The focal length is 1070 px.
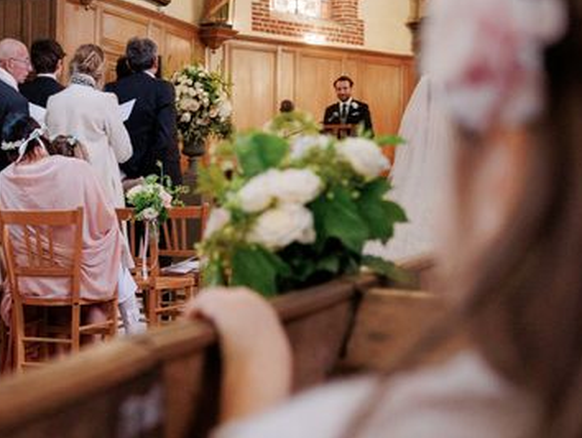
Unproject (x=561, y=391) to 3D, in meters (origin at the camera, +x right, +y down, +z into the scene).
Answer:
(0.18, 0.12, 0.75)

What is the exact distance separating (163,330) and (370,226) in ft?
2.93

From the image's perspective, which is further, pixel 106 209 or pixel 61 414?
pixel 106 209

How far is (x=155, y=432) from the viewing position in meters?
1.44

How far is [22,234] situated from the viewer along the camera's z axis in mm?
5447

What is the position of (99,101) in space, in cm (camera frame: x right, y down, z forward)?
(-130, -80, 721)

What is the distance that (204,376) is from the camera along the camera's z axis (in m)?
1.49

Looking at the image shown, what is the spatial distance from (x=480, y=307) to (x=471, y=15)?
0.22 metres

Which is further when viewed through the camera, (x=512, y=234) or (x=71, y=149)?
(x=71, y=149)

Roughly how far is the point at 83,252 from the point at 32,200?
47 cm

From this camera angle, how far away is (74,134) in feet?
23.3

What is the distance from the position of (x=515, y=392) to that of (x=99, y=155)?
21.8 ft

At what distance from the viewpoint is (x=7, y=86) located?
22.4ft

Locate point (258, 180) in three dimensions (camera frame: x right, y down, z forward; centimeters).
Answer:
(-6, -8, 210)

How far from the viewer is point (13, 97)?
22.2ft

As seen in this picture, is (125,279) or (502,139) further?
(125,279)

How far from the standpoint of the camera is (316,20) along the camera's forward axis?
1408 cm

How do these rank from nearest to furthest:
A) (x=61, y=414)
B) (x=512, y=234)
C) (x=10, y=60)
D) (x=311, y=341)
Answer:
(x=512, y=234)
(x=61, y=414)
(x=311, y=341)
(x=10, y=60)

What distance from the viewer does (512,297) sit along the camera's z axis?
761 millimetres

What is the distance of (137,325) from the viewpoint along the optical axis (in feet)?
20.0

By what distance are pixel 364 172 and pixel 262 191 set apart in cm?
25

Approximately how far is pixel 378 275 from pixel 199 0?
410 inches

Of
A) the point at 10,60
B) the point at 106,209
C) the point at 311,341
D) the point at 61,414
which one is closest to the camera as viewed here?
the point at 61,414
